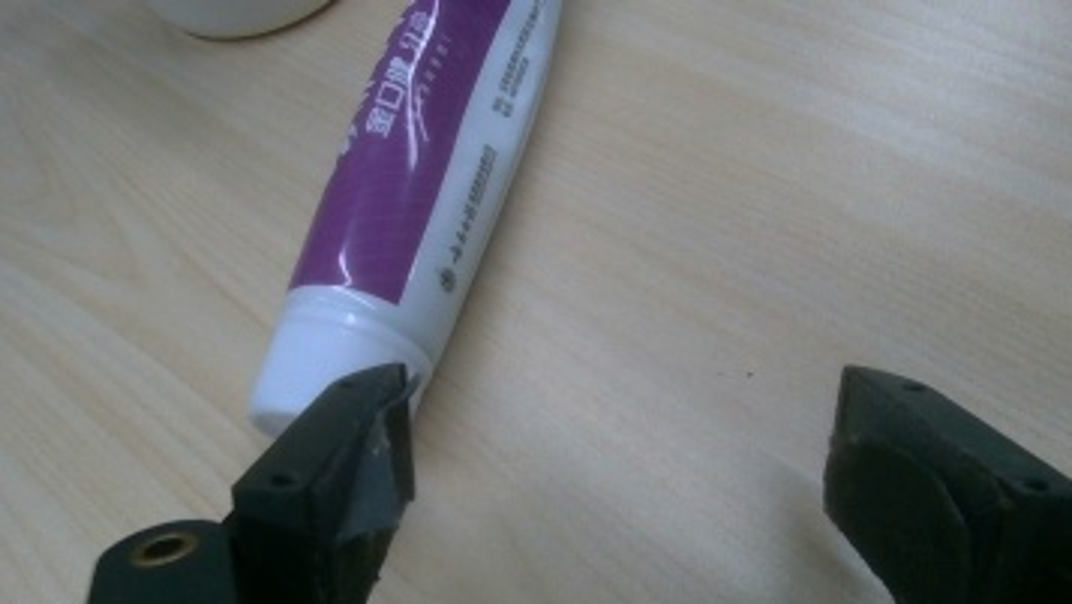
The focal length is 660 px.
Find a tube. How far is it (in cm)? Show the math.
Location: (427, 163)
Edge pixels: (327, 184), (484, 244)
Apparent span = sqrt((484 - 327)^2 + (244 - 184)^2) = 168 px
Actual span ≈ 3.2 cm
Depth = focal length * actual span / apparent span = 660 * 3.2 / 168 = 12.6 cm
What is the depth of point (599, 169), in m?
0.156
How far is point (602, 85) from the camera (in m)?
0.170
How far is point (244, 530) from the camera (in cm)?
6.2
